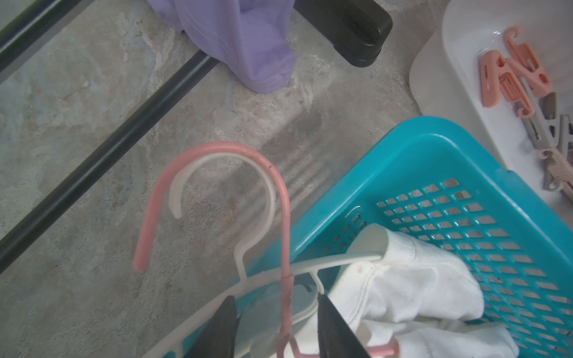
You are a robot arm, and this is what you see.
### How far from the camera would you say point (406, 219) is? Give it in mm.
Roughly 187 mm

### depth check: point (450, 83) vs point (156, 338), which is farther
Point (156, 338)

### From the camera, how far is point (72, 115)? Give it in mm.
Roughly 220 mm

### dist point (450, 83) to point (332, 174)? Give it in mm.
Roughly 123 mm

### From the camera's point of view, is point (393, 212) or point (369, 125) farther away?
Point (369, 125)

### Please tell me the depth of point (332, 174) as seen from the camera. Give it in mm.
Roughly 217 mm

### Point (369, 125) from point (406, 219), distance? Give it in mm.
Roughly 101 mm

